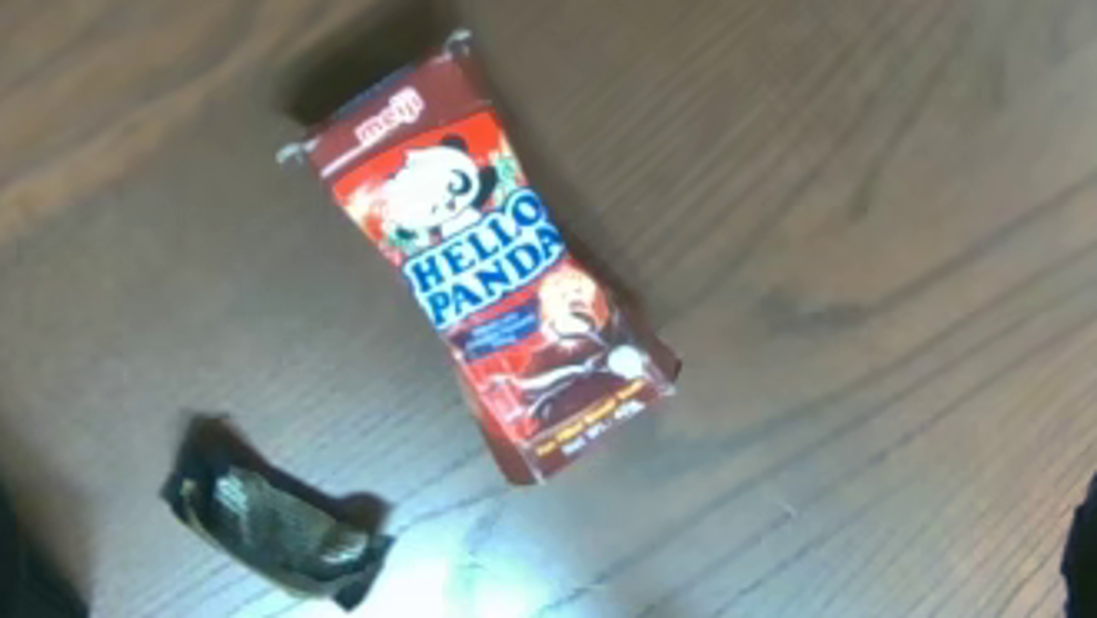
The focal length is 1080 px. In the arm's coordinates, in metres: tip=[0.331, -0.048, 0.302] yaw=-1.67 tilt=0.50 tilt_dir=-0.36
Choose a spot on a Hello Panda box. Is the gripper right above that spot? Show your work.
Hello Panda box: at (566, 367)
Where the gripper would land: (428, 310)
Offset right in the image: about 0.046 m
Offset up in the image: about -0.019 m
Image right, in the arm's axes = (cos(yaw), sin(yaw)) = (cos(-1.67), sin(-1.67)) = (-0.099, -0.995)
Image up, in the arm's axes = (-sin(yaw), cos(yaw)) = (0.995, -0.099)
Move = offset right * image right + offset up * image up = 0.046 * (-0.099, -0.995) + (-0.019) * (0.995, -0.099) = (-0.023, -0.044) m
New position = tip + move = (0.331, -0.048) + (-0.023, -0.044) = (0.308, -0.092) m
Length of the move = sqrt((-0.023)^2 + (-0.044)^2) = 0.050 m
Lined up (within 0.02 m)? 0.050 >= 0.02, so no
